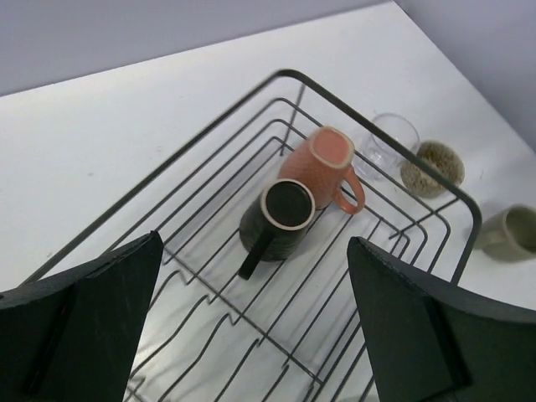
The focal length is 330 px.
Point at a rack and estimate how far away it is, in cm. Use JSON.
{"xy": [278, 335], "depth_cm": 33.9}
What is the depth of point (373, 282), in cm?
11.4
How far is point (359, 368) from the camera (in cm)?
34.1
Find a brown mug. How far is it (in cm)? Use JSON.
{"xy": [319, 163], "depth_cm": 30.7}
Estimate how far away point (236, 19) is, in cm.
47.4
